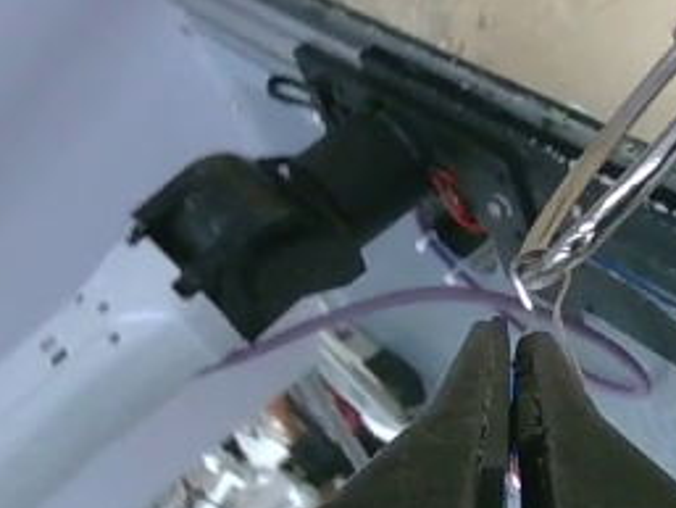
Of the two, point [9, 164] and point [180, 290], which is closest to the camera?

point [180, 290]

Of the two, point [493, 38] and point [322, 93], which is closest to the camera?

point [493, 38]

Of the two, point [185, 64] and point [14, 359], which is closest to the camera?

point [14, 359]

